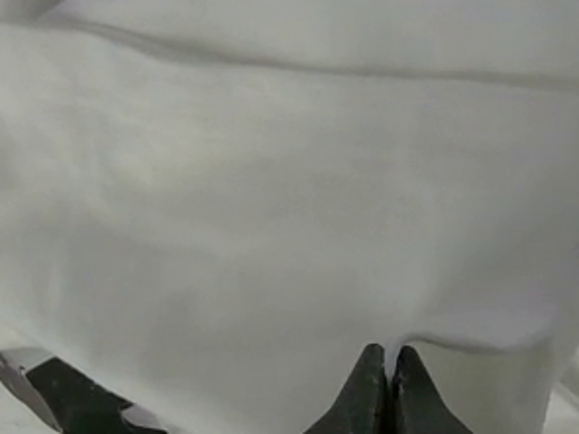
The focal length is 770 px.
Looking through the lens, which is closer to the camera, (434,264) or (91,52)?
(434,264)

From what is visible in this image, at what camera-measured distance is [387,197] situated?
7.45 inches

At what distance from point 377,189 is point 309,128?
0.023 metres

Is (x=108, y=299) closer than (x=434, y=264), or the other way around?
(x=434, y=264)

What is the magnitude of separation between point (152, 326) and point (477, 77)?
115mm

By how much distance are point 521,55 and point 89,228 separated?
5.12 inches

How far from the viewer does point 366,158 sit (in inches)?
7.46

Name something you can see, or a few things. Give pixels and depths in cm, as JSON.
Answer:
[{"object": "white t-shirt", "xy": [305, 179], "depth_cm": 19.8}]

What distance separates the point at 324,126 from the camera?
7.55 inches

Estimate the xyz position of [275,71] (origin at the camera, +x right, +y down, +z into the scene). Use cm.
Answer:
(-0.3, -3.5, 19.3)

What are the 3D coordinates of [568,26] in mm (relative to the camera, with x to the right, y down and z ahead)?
(60, -42, 162)

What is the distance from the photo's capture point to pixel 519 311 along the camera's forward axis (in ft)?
0.560

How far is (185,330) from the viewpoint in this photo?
22.2cm

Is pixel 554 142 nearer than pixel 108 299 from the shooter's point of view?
Yes

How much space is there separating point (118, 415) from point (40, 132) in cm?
9.5

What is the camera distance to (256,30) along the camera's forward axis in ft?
0.637

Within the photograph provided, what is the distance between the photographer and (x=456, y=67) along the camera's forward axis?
176mm

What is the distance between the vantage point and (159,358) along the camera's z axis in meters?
0.224
